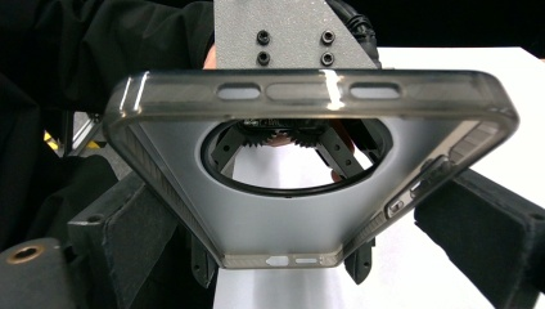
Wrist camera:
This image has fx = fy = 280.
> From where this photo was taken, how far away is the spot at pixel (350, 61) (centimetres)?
about 10.1 cm
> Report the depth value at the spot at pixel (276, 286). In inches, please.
about 8.0 in
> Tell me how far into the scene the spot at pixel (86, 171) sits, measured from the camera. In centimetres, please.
about 28.1 cm
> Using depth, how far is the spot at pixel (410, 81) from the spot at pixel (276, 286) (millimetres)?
about 189 mm
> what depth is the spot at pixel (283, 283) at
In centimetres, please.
about 20.4 cm
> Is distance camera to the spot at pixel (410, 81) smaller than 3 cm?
nope
